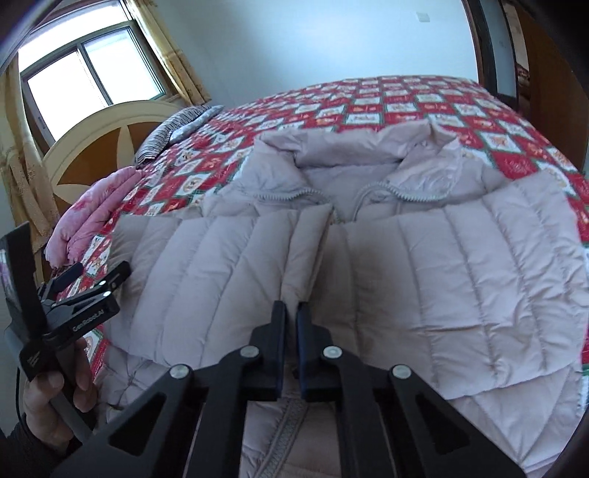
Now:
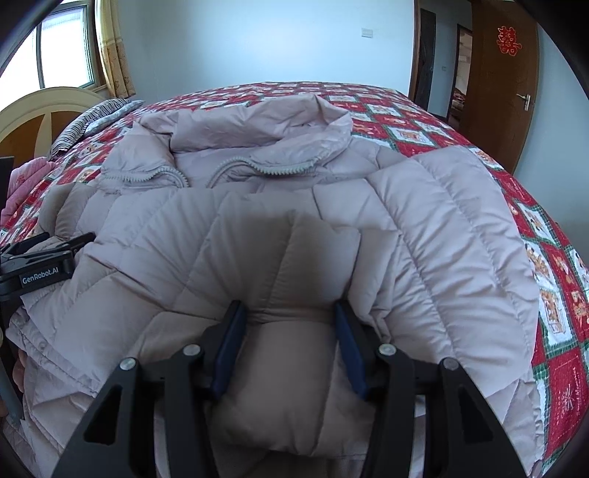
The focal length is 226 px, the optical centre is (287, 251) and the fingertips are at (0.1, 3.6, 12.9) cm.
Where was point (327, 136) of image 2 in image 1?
[447, 163]
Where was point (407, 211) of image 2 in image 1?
[513, 231]
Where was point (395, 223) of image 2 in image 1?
[505, 238]
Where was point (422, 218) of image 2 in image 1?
[522, 237]
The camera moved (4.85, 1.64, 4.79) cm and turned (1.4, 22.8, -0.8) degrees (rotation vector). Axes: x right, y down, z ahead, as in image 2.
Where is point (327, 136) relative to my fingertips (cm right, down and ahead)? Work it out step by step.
Match in image 1: (447, 163)
Lens distortion: too large to triangulate
Depth ≈ 17.8 cm
Right of the camera ≈ 3.5 cm
Down from the camera ≈ -10.1 cm
From the fingertips = (right, down, depth) − fingertips = (3.5, -10.1, 17.8) − (0.1, 3.6, 12.9) = (3.4, -13.7, 4.9) cm
Between the fingers? no
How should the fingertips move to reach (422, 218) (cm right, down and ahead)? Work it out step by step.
Match in image 1: (522, 237)
Lens distortion: too large to triangulate
Depth ≈ 11.1 cm
Right of the camera ≈ 7.6 cm
Down from the camera ≈ -1.9 cm
From the fingertips = (right, down, depth) − fingertips = (7.6, -1.9, 11.1) − (0.1, 3.6, 12.9) = (7.5, -5.5, -1.8) cm
Between the fingers? no
